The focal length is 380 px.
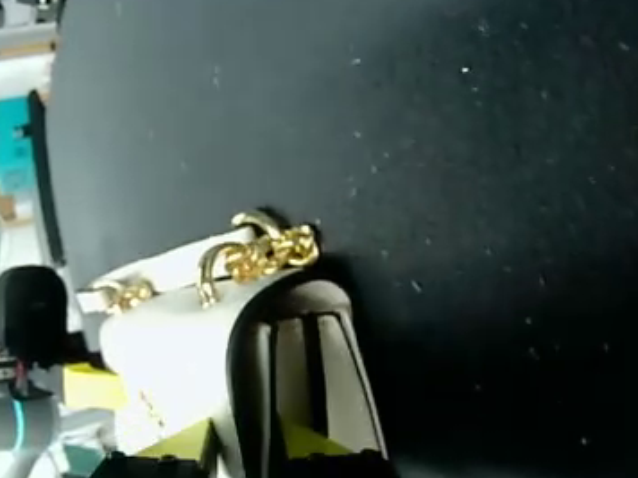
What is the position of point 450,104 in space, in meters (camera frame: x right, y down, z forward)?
(0.028, -0.028, 0.073)

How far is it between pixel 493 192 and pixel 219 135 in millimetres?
103

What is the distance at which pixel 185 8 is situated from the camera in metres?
0.137

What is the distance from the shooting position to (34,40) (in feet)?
7.564

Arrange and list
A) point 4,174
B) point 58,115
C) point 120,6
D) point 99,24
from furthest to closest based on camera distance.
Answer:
point 4,174 > point 58,115 > point 99,24 > point 120,6

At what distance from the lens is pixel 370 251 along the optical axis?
0.317ft

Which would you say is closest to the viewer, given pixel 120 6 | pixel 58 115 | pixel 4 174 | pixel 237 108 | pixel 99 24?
pixel 237 108

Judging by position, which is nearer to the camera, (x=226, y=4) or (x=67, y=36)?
(x=226, y=4)

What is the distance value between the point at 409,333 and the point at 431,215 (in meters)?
0.030

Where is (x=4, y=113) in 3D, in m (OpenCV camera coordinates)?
(-1.108, -0.506, 0.982)

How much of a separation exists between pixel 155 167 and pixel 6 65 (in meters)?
3.547

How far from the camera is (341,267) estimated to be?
0.106 m

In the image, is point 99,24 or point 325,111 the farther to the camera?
point 99,24

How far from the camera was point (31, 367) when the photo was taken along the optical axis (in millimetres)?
215

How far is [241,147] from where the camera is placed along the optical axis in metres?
0.129

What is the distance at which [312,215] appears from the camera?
0.109 metres

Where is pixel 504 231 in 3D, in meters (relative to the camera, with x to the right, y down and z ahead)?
(0.037, -0.002, 0.070)

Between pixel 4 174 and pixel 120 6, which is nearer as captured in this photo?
pixel 120 6

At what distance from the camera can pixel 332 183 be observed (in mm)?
101

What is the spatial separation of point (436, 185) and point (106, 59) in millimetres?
265

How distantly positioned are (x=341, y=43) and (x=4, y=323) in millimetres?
298

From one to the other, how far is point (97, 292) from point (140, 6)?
7.18 inches

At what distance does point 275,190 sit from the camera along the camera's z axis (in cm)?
12.0
